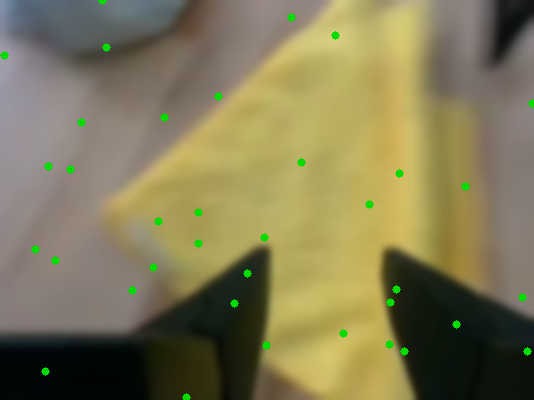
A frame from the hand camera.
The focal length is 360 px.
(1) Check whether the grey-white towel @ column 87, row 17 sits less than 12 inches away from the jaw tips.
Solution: Yes
